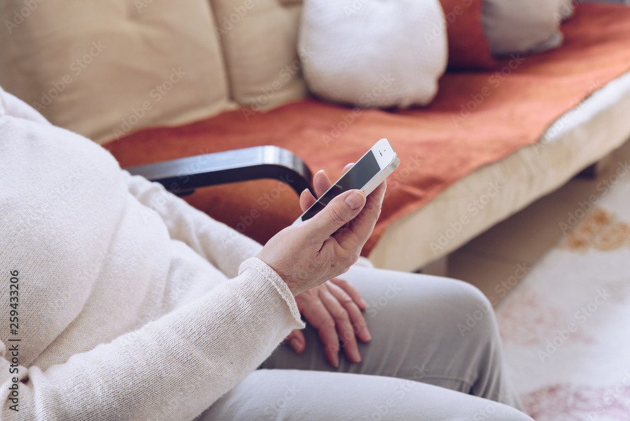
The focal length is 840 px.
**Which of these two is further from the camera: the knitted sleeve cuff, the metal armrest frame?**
metal armrest frame

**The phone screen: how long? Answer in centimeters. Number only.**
9

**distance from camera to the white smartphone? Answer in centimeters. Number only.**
77

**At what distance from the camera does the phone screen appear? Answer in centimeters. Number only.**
78

